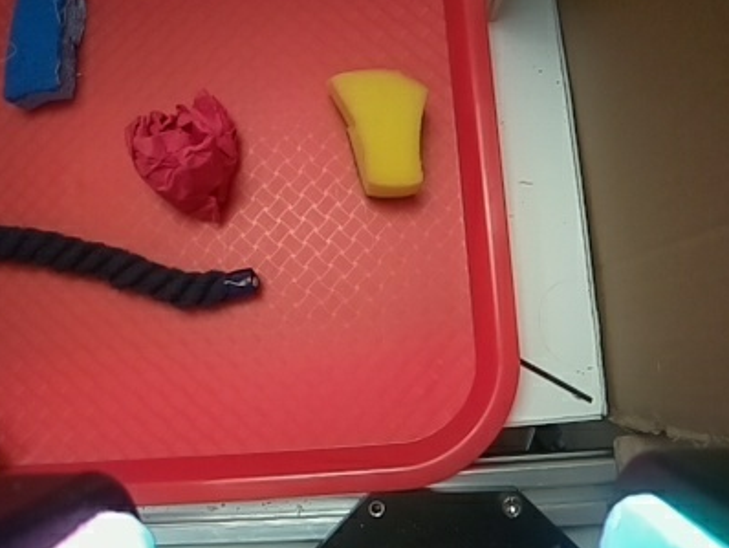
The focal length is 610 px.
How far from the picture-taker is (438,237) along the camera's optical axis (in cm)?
30.8

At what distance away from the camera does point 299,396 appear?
0.978ft

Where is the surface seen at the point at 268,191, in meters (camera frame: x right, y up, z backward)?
(-0.049, 0.042, -0.310)

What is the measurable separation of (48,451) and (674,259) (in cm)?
30.2

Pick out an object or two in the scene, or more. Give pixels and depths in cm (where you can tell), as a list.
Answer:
- sponge (381, 131): 29.5 cm
- dark blue rope (41, 257)
- wad (187, 153): 28.5 cm

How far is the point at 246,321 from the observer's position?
0.991ft

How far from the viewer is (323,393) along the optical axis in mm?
298

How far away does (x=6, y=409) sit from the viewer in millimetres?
297

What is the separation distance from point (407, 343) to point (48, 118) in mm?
223

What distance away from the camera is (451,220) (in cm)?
30.8

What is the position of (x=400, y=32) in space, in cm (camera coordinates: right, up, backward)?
(1.9, 12.7, -31.9)

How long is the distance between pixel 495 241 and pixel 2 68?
0.277 m

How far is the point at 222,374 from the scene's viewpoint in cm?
29.9

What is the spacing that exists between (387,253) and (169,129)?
122mm

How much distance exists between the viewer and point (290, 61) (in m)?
0.317
